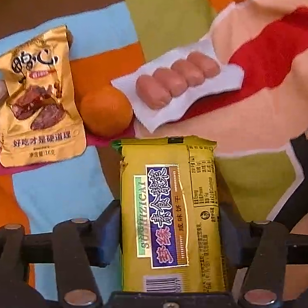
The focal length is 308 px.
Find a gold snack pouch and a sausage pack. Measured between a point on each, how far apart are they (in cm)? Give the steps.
Gold snack pouch: pixel (39, 99), depth ≈ 19.7 cm
Sausage pack: pixel (179, 79), depth ≈ 21.5 cm
Difference in the image plane ≈ 9.8 cm
Depth difference = 21.5 − 19.7 = 1.8 cm
Distance = √(difference in the image plane² + depth difference²) = √(9.8² + 1.8²) = 10.0 cm
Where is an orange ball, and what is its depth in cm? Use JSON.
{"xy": [104, 111], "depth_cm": 19.9}
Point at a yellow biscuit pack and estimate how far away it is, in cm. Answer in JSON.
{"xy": [171, 213], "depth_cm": 14.2}
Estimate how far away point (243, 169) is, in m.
0.18
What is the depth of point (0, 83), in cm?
19.5
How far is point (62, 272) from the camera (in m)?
0.07
